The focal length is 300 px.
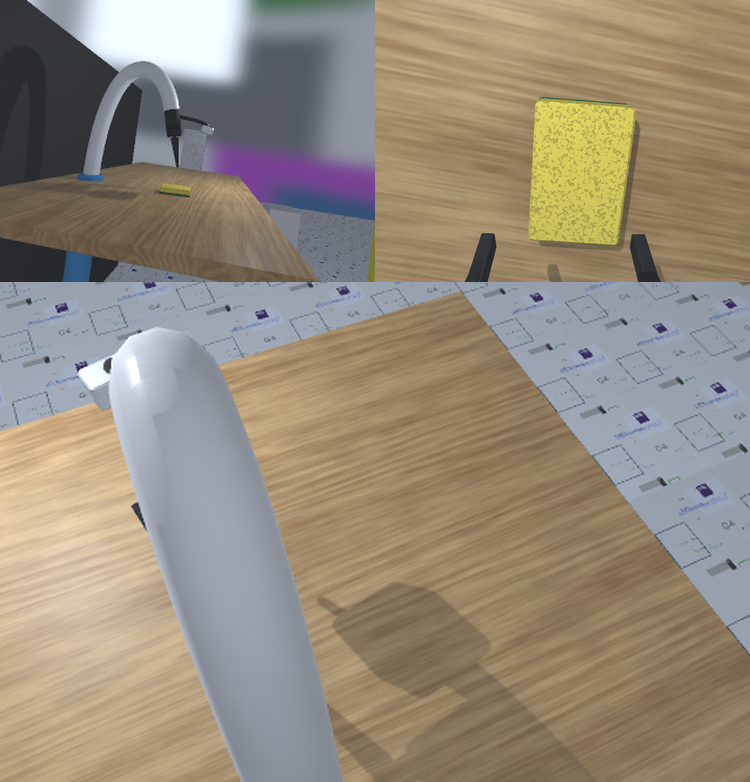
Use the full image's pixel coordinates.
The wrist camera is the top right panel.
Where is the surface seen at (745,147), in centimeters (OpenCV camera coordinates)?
(14.0, 0.5, 23.2)

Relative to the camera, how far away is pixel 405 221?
24.6 centimetres

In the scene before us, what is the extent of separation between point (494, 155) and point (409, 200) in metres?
0.08

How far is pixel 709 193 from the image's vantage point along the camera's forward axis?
242mm

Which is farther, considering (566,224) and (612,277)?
(612,277)

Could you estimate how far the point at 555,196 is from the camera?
0.703ft

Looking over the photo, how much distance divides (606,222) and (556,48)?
13.0 centimetres

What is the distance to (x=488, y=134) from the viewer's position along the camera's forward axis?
22.8cm

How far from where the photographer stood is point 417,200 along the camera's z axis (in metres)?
0.24

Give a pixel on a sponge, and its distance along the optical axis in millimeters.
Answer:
[579,170], 209 millimeters

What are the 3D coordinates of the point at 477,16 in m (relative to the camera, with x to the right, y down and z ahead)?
(-0.058, -0.085, 0.207)

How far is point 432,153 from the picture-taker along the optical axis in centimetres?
23.2

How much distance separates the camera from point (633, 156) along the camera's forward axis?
0.23m

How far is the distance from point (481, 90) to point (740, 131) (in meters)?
0.20

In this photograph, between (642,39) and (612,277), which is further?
(612,277)

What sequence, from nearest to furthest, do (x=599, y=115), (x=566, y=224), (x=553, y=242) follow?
(x=599, y=115), (x=566, y=224), (x=553, y=242)

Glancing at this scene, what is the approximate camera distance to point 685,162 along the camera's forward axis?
0.770ft

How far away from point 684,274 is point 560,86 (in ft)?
0.63
